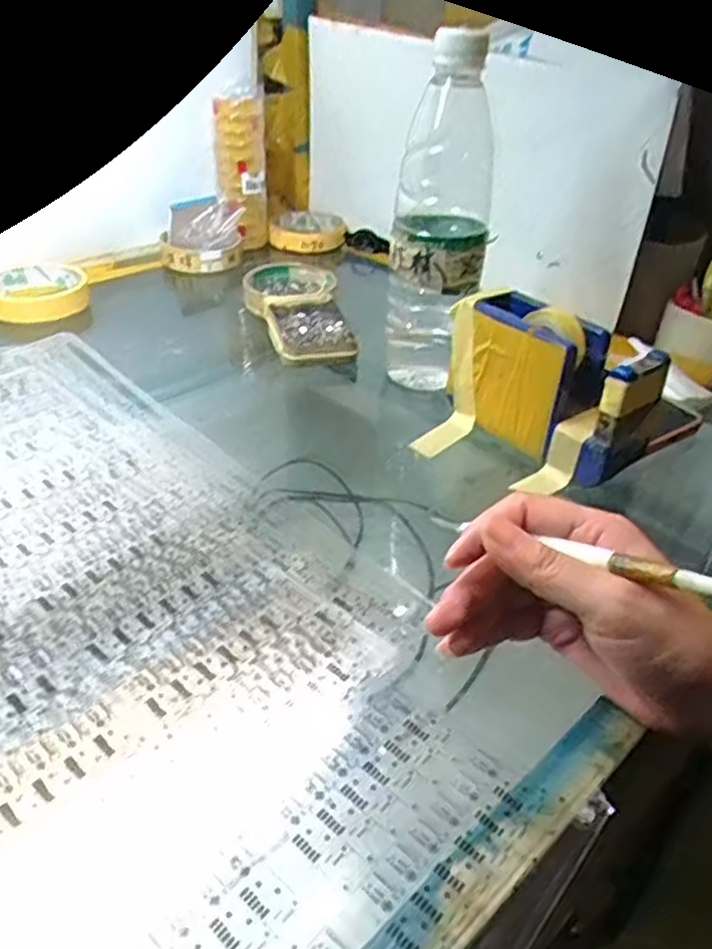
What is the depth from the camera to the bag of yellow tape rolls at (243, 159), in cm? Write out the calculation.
Opposite edges: (239, 86), (244, 251)
Physical size across the line of sight: about 17.4 cm
Apparent size = sqrt((244 - 239)^2 + (251 - 86)^2) = 165 px
Focal length: about 720 px
Distance from the camera = focal length * physical size / apparent size = 720 * 17.4 / 165 = 75.9 cm
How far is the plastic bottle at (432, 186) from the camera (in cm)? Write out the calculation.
Opposite edges: (463, 28), (420, 391)
Physical size across the line of sight: about 24.8 cm
Apparent size = sqrt((463 - 420)^2 + (391 - 28)^2) = 366 px
Distance from the camera = focal length * physical size / apparent size = 720 * 24.8 / 366 = 48.8 cm
